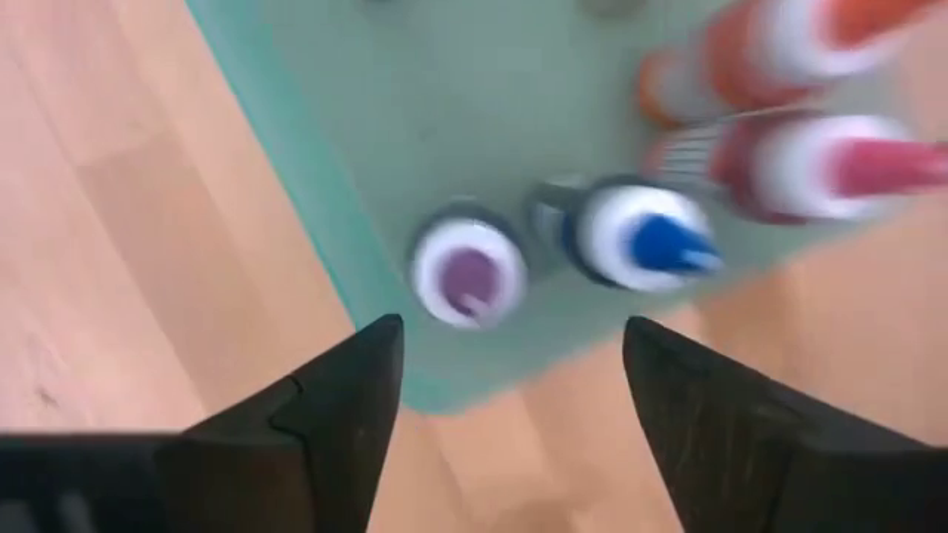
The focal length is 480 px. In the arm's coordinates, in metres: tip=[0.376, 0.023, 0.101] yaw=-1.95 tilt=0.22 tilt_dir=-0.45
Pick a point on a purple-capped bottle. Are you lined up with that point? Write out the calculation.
Purple-capped bottle: pixel (467, 277)
Spot straight below the gripper: (490, 267)
Error right in the picture ≈ -0.012 m
Error up in the picture ≈ 0.010 m (measured parallel to the ground, though from here the point appears below the landing spot)
Picture right, in the arm's axes = (cos(yaw), sin(yaw)) = (cos(-1.95), sin(-1.95)) = (-0.370, -0.929)
Picture up, in the arm's axes = (-sin(yaw), cos(yaw)) = (0.929, -0.370)
Move = error right × picture right + error up × picture up = -0.012 × (-0.370, -0.929) + 0.010 × (0.929, -0.370) = (0.014, 0.007) m
Target = tip + move = (0.376, 0.023) + (0.014, 0.007) = (0.390, 0.030) m
Distance to move = √(0.014² + 0.007²) = 0.016 m
Lined up (within 0.02 m)? 0.016 < 0.02, so yes
